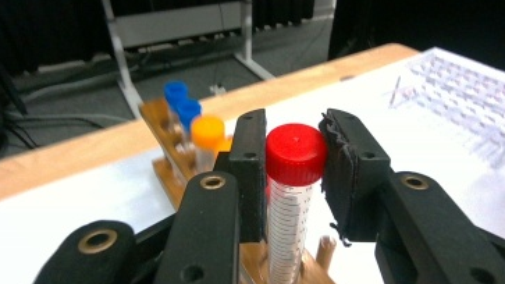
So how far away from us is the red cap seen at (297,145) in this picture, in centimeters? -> Roughly 9.5 cm from the viewpoint.
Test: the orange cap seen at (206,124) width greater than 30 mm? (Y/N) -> N
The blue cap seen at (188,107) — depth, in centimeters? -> I'd say 21.1 cm.
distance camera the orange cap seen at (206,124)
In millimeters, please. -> 184 mm.
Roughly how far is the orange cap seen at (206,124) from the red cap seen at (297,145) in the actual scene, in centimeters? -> That's roughly 10.1 cm.
